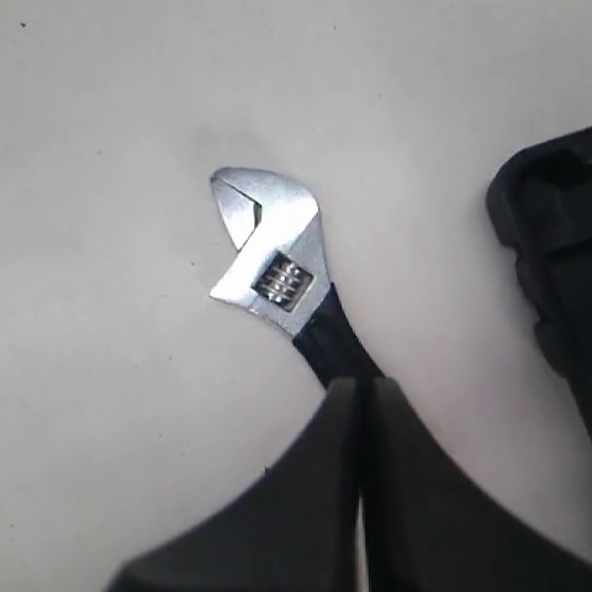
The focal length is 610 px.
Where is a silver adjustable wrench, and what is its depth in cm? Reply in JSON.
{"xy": [279, 280], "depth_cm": 22.1}
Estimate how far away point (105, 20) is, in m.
0.228
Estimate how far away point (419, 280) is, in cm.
22.6
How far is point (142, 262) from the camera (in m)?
0.218
